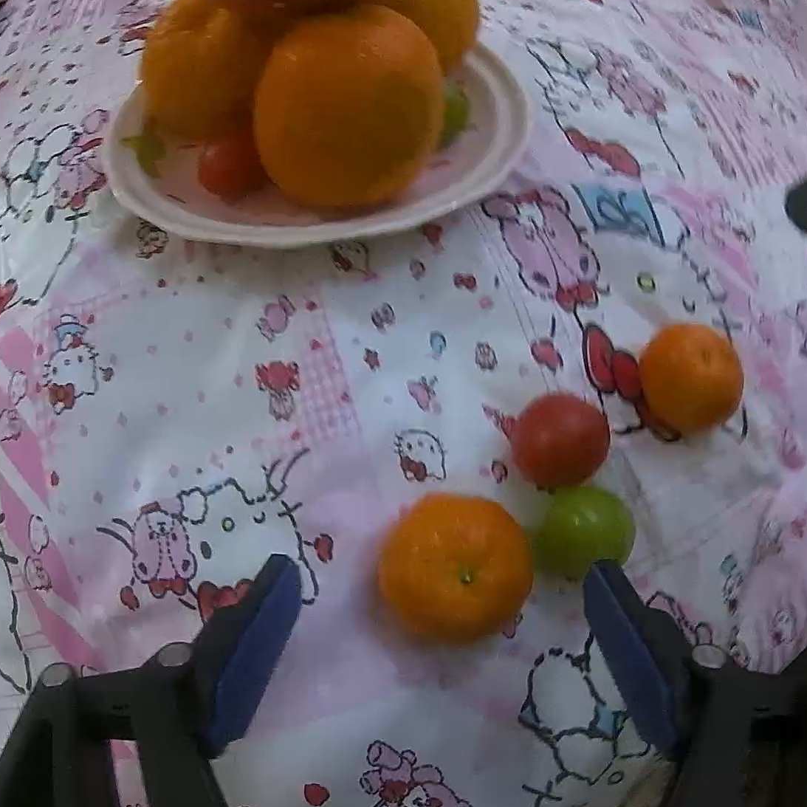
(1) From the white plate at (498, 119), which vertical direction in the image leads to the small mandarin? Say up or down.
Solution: down
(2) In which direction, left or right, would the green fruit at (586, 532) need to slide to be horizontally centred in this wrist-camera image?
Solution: left
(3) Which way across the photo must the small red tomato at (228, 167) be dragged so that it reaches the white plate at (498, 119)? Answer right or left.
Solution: right
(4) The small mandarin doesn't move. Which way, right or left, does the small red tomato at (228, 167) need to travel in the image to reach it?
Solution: right
